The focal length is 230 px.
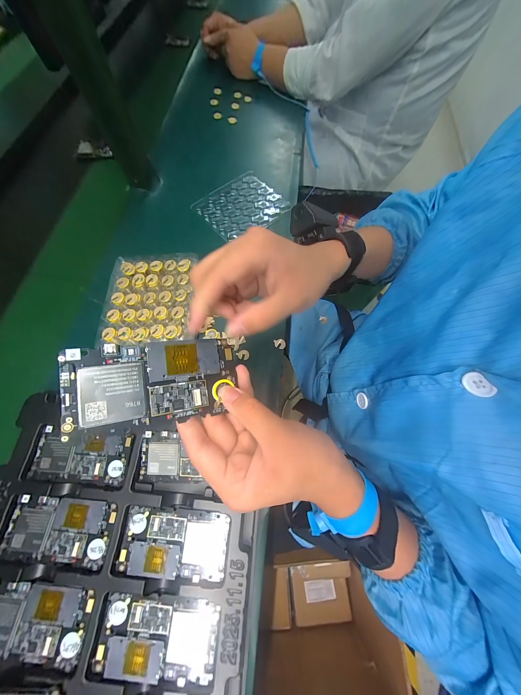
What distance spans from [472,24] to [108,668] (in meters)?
1.271

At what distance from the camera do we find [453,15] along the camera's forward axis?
0.487m

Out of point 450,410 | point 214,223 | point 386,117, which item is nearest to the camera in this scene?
point 450,410

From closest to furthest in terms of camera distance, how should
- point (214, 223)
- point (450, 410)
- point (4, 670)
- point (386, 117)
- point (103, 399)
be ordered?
1. point (103, 399)
2. point (450, 410)
3. point (4, 670)
4. point (214, 223)
5. point (386, 117)

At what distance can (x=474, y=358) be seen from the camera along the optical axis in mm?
174

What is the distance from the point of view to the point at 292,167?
528 mm

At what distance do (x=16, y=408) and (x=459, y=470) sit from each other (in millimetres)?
558

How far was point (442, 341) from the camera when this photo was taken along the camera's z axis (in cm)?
19.5

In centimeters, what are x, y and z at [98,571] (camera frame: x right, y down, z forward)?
(-19.1, 26.3, 26.7)

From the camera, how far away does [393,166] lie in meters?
0.779

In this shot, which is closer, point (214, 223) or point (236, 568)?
point (236, 568)

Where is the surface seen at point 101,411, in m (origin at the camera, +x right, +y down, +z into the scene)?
(-0.113, 0.045, 0.161)

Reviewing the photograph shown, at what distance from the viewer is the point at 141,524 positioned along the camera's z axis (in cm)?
28.3

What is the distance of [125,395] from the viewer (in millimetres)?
170

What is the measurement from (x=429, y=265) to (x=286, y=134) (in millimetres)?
564

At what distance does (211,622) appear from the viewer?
0.250m

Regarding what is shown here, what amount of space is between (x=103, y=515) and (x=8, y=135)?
4.406 feet

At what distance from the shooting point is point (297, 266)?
201 millimetres

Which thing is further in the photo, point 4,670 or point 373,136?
point 373,136

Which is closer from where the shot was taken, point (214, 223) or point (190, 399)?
point (190, 399)

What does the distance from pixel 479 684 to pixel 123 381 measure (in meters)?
0.383

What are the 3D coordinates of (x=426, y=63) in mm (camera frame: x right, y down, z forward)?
(402, -688, 551)

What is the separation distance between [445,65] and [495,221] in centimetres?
74.4
